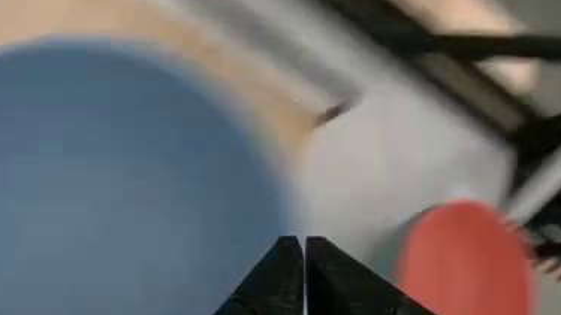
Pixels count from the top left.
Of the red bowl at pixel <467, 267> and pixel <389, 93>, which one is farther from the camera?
Pixel <389, 93>.
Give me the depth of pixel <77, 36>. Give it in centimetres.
The camera is 26.1cm from pixel <77, 36>.
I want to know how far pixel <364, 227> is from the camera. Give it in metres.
Somewhere near 0.499m.
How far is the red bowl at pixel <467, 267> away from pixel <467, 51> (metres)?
It's about 0.230m.
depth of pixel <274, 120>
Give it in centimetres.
It's about 29.6cm away.
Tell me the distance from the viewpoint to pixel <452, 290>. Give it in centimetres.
About 43.7cm.
